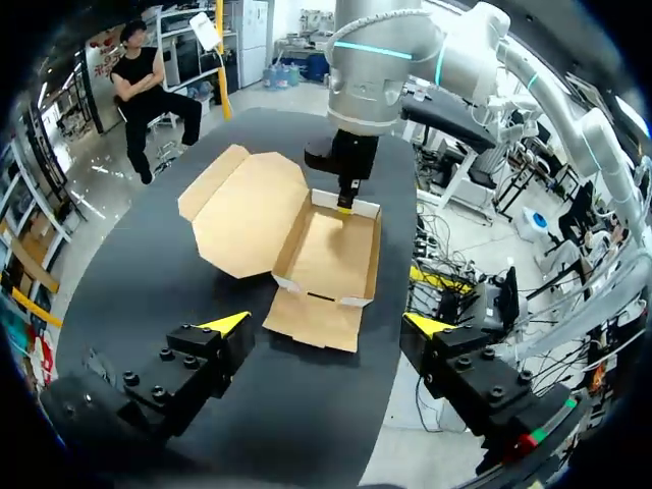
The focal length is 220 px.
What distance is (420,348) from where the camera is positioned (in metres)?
0.085

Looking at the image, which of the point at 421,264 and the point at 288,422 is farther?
the point at 421,264

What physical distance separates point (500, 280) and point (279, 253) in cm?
168.9

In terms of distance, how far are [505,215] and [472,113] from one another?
3.776 feet

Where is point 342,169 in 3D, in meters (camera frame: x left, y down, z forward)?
(-0.023, -0.106, 0.315)

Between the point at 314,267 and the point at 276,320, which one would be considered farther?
the point at 314,267

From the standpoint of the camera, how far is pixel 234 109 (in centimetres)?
246.9

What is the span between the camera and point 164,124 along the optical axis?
85.60 inches

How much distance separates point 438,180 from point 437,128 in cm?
74.8

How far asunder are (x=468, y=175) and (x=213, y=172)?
1.869 m

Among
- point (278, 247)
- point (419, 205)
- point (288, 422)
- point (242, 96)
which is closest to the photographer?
point (288, 422)

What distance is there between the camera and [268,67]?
2826 millimetres

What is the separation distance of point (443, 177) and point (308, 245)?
6.191ft

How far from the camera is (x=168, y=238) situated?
1.150ft

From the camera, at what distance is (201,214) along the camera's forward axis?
26.8 cm

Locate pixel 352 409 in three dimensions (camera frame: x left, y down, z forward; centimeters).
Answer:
(-3.6, 24.0, 23.3)

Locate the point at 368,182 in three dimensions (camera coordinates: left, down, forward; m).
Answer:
(-0.098, -0.137, 0.504)

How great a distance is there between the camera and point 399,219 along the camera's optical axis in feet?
1.469

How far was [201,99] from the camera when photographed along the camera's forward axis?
7.250ft

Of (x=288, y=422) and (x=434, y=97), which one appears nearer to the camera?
(x=288, y=422)

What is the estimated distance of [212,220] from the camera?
0.904 ft

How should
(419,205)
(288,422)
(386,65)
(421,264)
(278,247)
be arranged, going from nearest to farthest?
(386,65) < (288,422) < (278,247) < (421,264) < (419,205)

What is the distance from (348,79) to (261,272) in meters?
0.285
